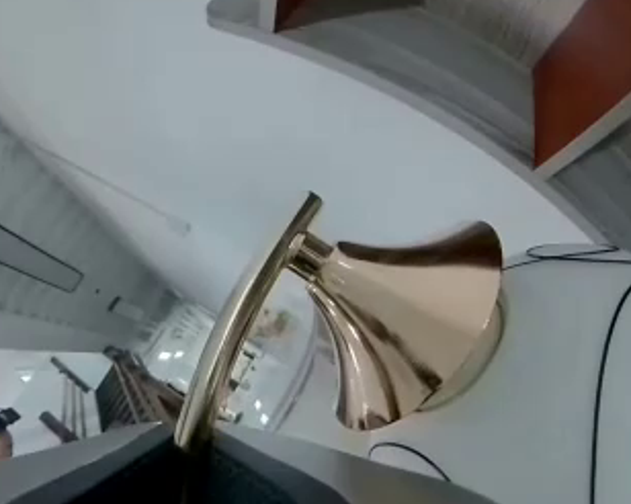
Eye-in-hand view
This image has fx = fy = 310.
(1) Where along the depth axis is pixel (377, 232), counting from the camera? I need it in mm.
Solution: 686
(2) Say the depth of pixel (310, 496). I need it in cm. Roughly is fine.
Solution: 6
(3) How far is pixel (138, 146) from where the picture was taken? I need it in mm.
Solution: 811
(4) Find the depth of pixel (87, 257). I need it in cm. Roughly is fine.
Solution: 249
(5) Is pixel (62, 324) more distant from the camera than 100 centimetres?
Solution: Yes.
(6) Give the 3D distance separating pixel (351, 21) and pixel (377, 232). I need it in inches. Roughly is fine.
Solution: 19
